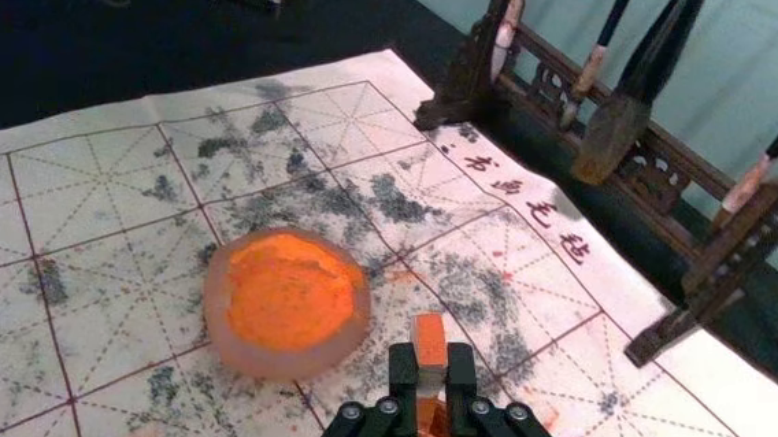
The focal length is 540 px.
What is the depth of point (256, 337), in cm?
28.6
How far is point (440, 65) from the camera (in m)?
0.562
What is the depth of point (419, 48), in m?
0.581
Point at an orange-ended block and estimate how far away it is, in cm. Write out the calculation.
Position in the image: (430, 350)
Opposite edges: (429, 314), (429, 369)
Span in the image = 369 - 314 = 55 px
Real span ~ 1.5 cm
Distance = focal length * real span / span in the image = 540 * 1.5 / 55 = 14.7 cm
